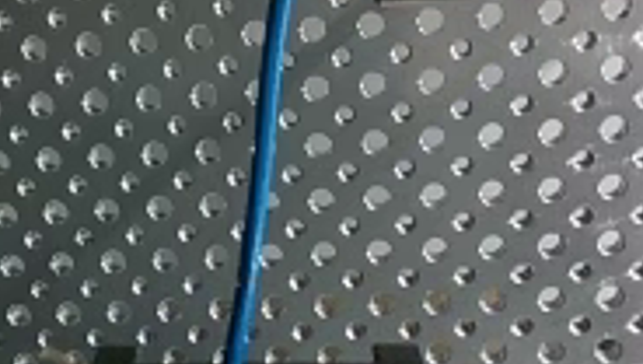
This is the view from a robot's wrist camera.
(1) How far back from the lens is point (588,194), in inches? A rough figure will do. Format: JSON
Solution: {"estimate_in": 15}
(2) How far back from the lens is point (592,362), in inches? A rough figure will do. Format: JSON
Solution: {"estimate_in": 15}
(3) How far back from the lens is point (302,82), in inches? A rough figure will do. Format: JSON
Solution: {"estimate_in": 15}
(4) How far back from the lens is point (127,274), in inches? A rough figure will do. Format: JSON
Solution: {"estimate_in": 15}
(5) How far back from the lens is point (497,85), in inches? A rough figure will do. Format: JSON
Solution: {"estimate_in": 15}
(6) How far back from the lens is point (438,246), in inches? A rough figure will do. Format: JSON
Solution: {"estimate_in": 15}
